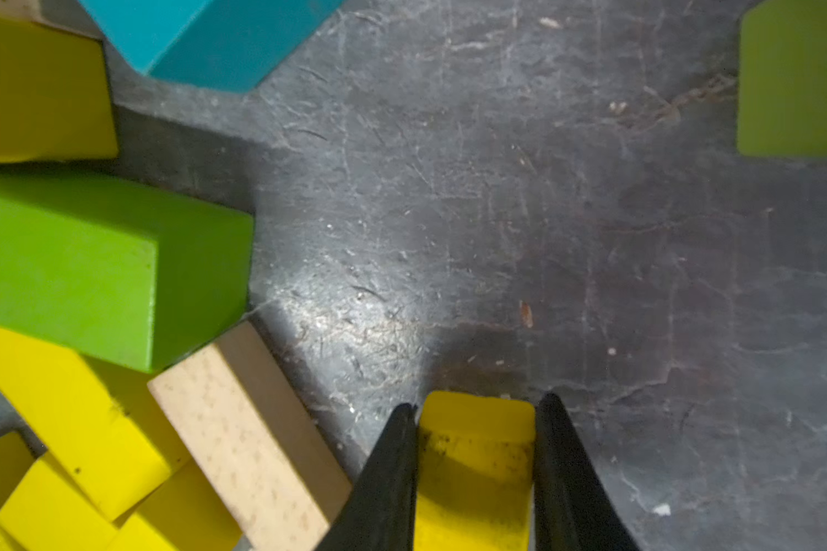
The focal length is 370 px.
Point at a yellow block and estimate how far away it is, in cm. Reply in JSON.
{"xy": [475, 450], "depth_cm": 8.1}
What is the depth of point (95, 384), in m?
0.099
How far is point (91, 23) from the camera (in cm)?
9.6
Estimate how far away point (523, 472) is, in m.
0.081
